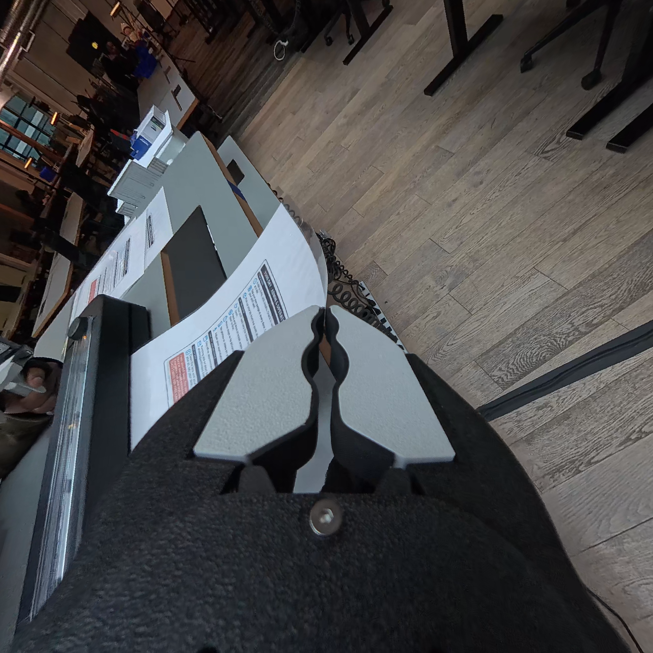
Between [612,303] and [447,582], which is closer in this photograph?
[447,582]

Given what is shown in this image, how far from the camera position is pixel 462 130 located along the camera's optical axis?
165.1 centimetres

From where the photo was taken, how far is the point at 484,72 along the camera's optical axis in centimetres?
169.3

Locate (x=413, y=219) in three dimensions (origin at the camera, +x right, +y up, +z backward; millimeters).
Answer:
(522, 642, -1645)

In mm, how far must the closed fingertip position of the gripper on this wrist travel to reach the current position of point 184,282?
337

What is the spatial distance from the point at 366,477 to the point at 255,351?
0.172 feet

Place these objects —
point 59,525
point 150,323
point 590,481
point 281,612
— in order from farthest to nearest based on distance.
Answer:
point 590,481 > point 150,323 > point 59,525 > point 281,612

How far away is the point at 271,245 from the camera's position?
25.6 centimetres

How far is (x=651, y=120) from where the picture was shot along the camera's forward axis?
43.53 inches

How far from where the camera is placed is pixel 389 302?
1.555 metres

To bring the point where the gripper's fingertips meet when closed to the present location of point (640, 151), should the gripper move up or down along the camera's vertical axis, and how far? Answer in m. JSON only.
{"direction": "up", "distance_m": 0.714}

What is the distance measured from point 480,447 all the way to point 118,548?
3.04 inches

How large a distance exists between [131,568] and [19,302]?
681.1 centimetres

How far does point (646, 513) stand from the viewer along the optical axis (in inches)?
33.07

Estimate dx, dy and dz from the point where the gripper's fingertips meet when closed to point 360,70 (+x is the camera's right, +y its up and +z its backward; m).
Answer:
(0.301, 2.281, -2.310)

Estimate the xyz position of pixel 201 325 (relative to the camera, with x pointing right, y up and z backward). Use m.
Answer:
(-0.137, 0.001, -0.301)

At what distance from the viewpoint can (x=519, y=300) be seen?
1207 millimetres

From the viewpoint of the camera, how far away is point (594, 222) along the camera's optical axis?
3.755 feet

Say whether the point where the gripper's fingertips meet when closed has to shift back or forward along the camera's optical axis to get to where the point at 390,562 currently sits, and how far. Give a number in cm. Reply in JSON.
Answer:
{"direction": "back", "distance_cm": 10.0}

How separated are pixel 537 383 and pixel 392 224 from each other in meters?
1.150

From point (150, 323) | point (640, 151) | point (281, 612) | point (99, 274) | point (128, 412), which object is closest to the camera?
point (281, 612)

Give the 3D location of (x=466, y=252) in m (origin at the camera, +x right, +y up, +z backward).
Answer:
(0.716, 0.381, -1.406)

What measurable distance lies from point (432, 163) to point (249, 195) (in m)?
1.167

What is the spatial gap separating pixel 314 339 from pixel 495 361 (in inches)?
51.80

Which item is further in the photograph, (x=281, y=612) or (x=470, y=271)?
(x=470, y=271)

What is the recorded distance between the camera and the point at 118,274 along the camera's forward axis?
569 millimetres
